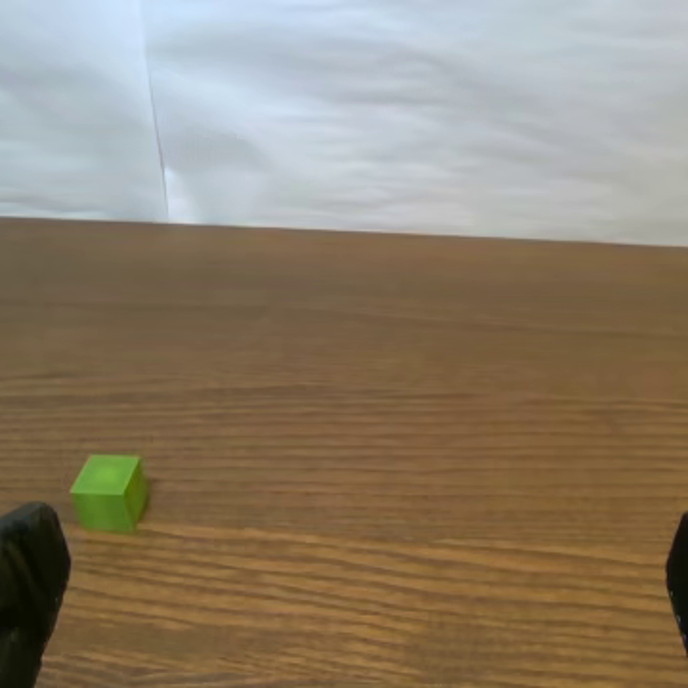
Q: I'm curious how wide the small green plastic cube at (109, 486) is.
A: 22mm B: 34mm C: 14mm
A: B
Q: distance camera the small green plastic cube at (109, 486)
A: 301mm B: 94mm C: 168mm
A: A
